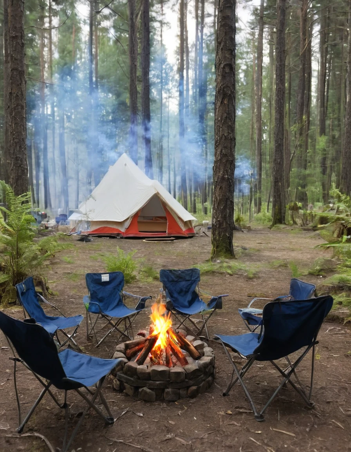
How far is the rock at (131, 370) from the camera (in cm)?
258.4
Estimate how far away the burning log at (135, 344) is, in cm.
299.6
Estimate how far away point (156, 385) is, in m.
2.520
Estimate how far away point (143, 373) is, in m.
2.537
